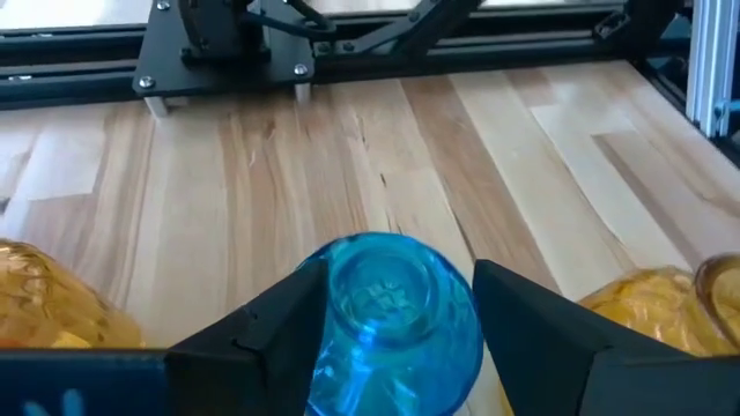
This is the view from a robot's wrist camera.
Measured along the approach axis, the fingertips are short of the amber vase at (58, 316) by 0.3 inches.
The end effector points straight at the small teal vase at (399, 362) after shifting 0.1 inches to the left and 0.5 inches down.
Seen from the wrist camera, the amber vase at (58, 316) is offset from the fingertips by 4.5 inches to the left.
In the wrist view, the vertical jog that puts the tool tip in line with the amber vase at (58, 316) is 0.8 inches down.
